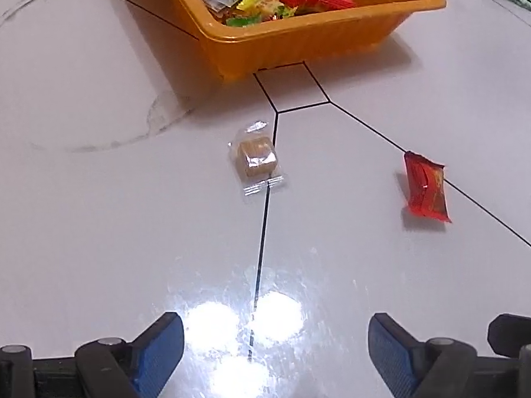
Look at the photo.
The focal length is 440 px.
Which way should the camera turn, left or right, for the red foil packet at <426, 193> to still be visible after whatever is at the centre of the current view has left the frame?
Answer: right
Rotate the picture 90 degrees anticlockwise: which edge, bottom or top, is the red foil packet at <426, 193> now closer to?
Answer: top
